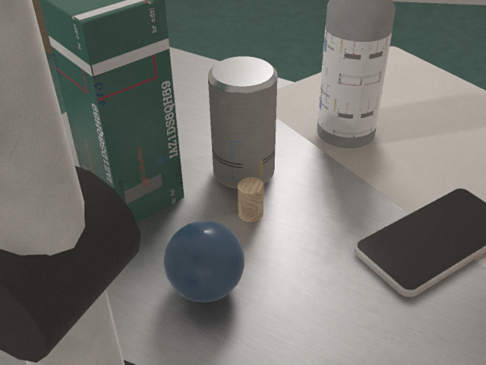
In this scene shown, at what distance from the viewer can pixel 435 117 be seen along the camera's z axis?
69.8 centimetres

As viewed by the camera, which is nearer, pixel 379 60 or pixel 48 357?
pixel 48 357

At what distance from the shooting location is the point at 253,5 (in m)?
3.225

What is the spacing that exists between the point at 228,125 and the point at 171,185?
0.269ft

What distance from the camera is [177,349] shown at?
1.471ft

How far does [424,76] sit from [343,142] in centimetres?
20.9

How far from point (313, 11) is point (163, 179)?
280.7 cm

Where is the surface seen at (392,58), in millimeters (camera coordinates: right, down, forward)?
(214, -177, 818)

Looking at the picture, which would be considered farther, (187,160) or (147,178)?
(187,160)

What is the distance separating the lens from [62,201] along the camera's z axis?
0.242m

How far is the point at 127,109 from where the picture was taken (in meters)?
0.484

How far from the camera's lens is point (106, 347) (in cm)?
31.1

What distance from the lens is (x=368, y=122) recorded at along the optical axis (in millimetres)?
635

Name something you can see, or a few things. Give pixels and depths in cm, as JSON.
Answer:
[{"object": "can", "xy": [243, 119], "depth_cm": 53.8}, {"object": "ball", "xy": [203, 261], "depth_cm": 44.2}]

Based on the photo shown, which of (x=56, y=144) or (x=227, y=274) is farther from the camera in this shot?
(x=227, y=274)

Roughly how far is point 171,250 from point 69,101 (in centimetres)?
16.9

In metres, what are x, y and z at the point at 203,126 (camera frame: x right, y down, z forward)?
(-0.047, -0.067, 0.689)

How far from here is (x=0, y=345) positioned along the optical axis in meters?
0.274
